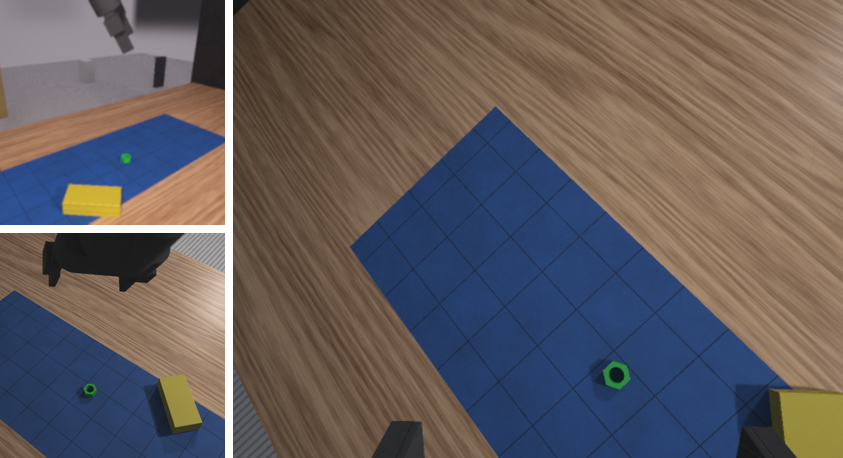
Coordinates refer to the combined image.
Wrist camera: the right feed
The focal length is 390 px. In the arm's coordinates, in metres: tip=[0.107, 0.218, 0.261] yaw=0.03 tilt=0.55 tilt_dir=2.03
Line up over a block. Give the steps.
Block: at (822, 443)
Where the gripper would land: (623, 378)
Error right in the picture: about 0.131 m
Error up in the picture: about -0.035 m
Picture right, in the arm's axes = (cos(yaw), sin(yaw)) = (cos(0.03), sin(0.03)) = (1.000, 0.030)
Picture up, in the arm's axes = (-sin(yaw), cos(yaw)) = (-0.030, 1.000)
Move = error right * picture right + error up * picture up = 0.131 * (1.000, 0.030) + (-0.035) * (-0.030, 1.000) = (0.132, -0.031) m
Target = tip + move = (0.107, 0.218) + (0.132, -0.031) = (0.239, 0.187) m
Distance to move = sqrt(0.132^2 + (-0.031)^2) = 0.136 m
Lined up already (within 0.02 m)? 0.136 >= 0.02, so no
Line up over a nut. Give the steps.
Nut: at (610, 381)
Where the gripper would land: (623, 378)
Error right in the picture: about -0.009 m
Error up in the picture: about -0.003 m
Picture right, in the arm's axes = (cos(yaw), sin(yaw)) = (cos(0.03), sin(0.03)) = (1.000, 0.030)
Picture up, in the arm's axes = (-sin(yaw), cos(yaw)) = (-0.030, 1.000)
Move = error right * picture right + error up * picture up = -0.009 * (1.000, 0.030) + (-0.003) * (-0.030, 1.000) = (-0.009, -0.003) m
Target = tip + move = (0.107, 0.218) + (-0.009, -0.003) = (0.098, 0.215) m
Distance to move = sqrt((-0.009)^2 + (-0.003)^2) = 0.009 m
Lined up already (within 0.02 m)? 0.009 < 0.02, so yes
